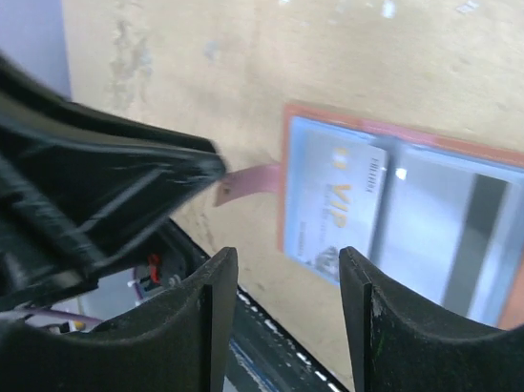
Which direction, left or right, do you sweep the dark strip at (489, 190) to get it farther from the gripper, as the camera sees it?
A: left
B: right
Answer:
B
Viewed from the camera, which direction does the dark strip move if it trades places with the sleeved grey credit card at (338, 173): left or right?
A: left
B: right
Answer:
A
